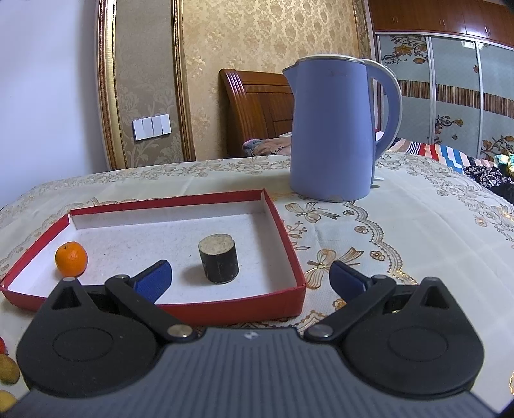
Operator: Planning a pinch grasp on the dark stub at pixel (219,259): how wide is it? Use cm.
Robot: approx. 3.2 cm
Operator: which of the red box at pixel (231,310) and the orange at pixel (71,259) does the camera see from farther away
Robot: the orange
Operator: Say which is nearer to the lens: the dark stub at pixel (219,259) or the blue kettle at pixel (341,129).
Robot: the dark stub
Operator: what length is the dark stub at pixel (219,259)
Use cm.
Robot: approx. 4.7 cm
